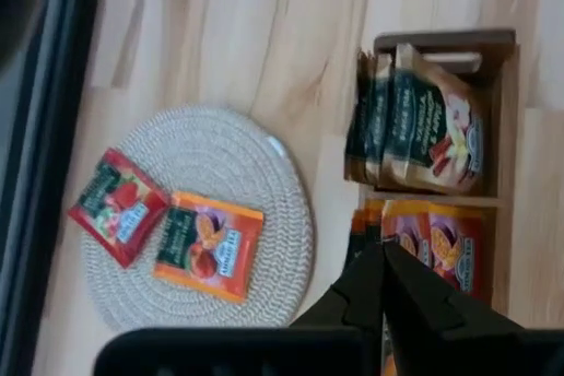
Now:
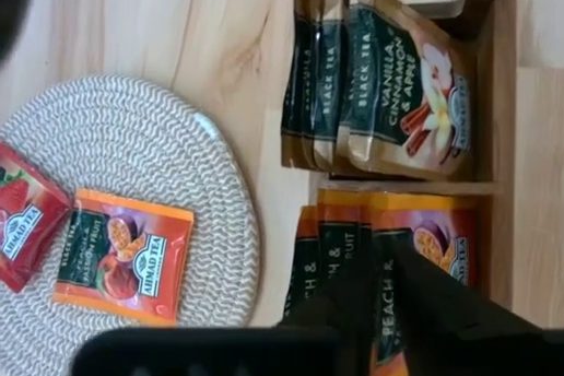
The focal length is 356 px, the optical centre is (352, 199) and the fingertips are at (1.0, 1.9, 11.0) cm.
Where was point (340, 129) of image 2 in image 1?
[385, 155]
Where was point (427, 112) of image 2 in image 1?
[449, 144]
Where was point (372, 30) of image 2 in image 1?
[411, 86]
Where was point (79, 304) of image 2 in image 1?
[170, 280]
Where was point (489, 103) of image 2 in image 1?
[497, 137]
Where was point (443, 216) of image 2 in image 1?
[453, 221]
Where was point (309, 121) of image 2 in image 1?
[363, 149]
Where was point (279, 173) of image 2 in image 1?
[330, 184]
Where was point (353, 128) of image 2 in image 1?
[394, 155]
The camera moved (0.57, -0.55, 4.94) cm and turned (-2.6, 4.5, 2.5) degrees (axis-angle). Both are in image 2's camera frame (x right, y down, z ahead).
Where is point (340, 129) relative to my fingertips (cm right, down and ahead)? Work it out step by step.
Same point in image 1: (385, 155)
Lens distortion: small
Corrected for the turn = (385, 155) rotated by (2.6, -4.5, -2.5) degrees = (355, 138)
Disparity in x = 355 - 340 = 15 px
Pixels from centre = 355 - 352 = 3 px
Depth = (focal length * move right - pixels from centre * move ahead) / disparity = (356 * 0.57 - 3 * 4.94) / 15 = (202.92 - 14.82) / 15 = 188.1 / 15 = 12.5 cm
Right of the camera = (x - centre x) * depth / focal length = (340 - 352) * 12.5 / 356 = -0.4 cm
Down from the camera = (y - centre y) * depth / focal length = (129 - 199) * 12.5 / 356 = -2.5 cm
From the fingertips = (right, down, depth) - fingertips = (-0.4, -2.5, 12.5) - (1.0, 1.9, 11.0) = (-1.4, -4.4, 1.5) cm
Between the fingers? no
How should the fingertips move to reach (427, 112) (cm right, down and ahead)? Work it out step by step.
Same point in image 1: (449, 144)
Lens distortion: small, but the shift is too small to rely on once the turn is undone
Depth: about 13.3 cm
Right of the camera = (x - centre x) * depth / focal length = (427 - 352) * 13.3 / 356 = 2.8 cm
Down from the camera = (y - centre y) * depth / focal length = (112 - 199) * 13.3 / 356 = -3.3 cm
From the fingertips = (right, down, depth) - fingertips = (2.8, -3.3, 13.3) - (1.0, 1.9, 11.0) = (1.8, -5.2, 2.3) cm
Between the fingers? no
